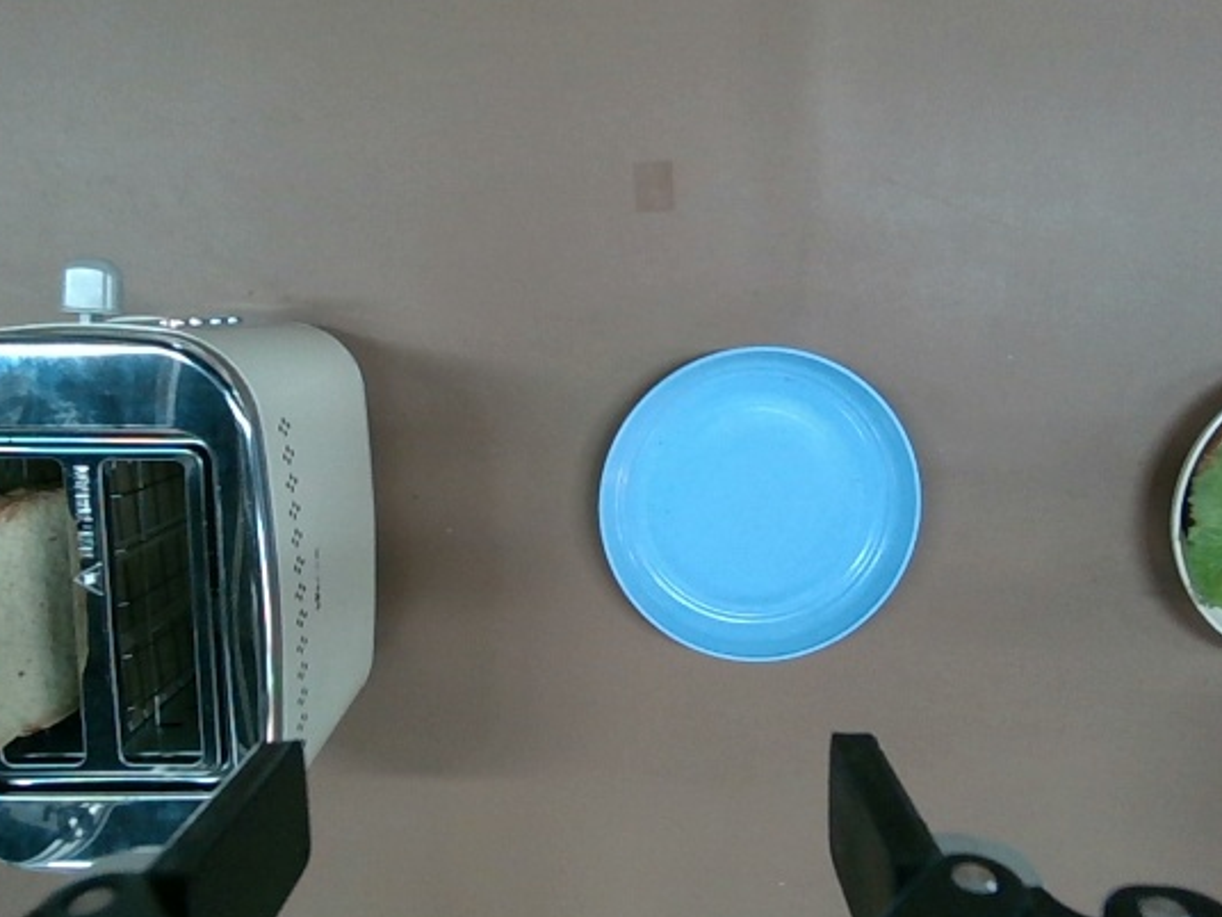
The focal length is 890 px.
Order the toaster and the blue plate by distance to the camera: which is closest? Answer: In the comparison between the toaster and the blue plate, the closer to the camera is the toaster.
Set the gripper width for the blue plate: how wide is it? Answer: For the blue plate, the width is 0.198 metres.
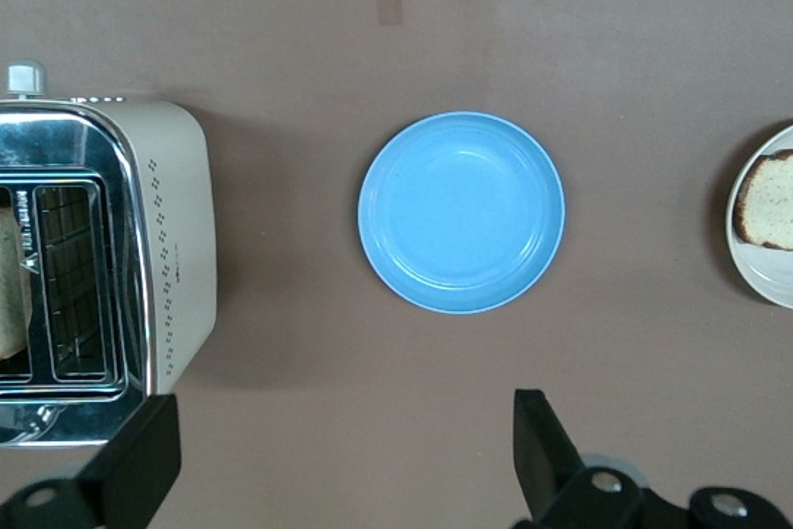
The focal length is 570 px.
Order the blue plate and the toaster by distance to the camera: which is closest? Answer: In the comparison between the blue plate and the toaster, the closer to the camera is the toaster.
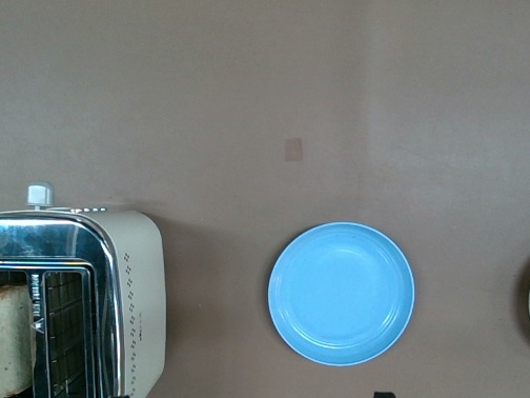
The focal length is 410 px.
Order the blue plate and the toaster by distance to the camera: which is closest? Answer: In the comparison between the blue plate and the toaster, the closer to the camera is the toaster.
